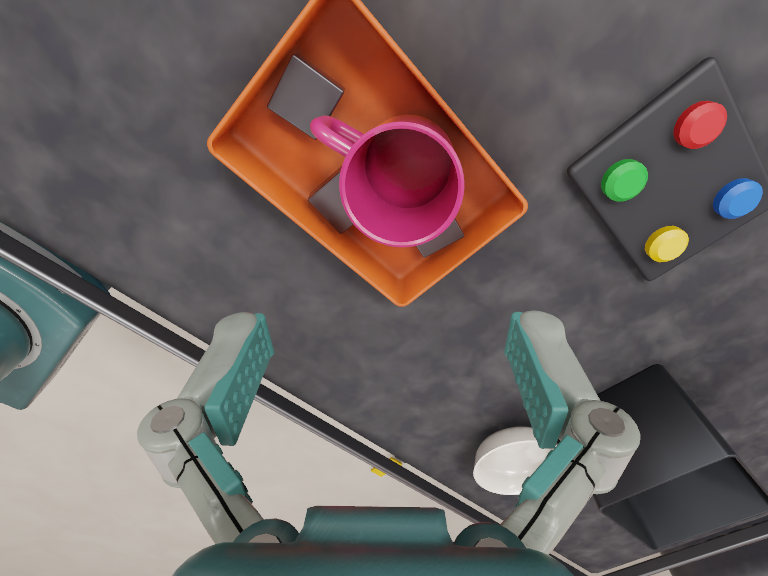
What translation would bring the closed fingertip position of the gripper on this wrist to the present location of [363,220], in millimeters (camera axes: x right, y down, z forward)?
(-16, -63, 179)

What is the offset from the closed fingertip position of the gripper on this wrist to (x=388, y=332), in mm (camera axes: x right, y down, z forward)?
(4, 40, 351)

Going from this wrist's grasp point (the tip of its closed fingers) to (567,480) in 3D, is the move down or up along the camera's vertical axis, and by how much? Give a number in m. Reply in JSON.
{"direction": "down", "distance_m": 0.023}

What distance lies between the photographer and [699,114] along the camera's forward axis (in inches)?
12.49

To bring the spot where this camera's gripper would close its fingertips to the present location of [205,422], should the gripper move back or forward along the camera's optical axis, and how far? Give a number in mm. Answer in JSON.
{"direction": "back", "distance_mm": 29}

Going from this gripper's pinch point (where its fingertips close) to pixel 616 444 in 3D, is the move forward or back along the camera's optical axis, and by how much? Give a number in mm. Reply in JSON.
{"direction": "back", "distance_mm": 42}

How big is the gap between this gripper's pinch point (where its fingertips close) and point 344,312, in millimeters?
337

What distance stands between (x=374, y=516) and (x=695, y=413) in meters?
0.522

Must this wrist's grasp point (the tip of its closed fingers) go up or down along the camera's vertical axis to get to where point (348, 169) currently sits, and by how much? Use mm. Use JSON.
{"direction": "up", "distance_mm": 95}

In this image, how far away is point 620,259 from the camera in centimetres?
41.9

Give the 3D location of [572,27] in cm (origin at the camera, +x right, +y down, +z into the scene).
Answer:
(14.3, -19.8, 30.4)

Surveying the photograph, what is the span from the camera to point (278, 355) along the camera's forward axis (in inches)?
19.25

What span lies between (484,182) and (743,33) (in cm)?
21.7

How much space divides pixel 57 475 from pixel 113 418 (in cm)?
67.8

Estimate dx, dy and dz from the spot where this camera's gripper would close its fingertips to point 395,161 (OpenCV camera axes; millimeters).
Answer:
(9, -122, 225)

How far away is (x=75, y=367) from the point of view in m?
1.733

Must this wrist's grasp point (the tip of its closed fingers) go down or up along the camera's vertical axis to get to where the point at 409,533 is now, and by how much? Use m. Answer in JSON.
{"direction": "down", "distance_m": 0.023}

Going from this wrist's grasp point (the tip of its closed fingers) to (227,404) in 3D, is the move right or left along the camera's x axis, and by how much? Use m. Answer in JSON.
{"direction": "left", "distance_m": 0.037}

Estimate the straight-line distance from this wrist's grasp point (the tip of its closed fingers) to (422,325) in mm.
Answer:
350

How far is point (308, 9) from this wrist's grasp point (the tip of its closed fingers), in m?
0.238
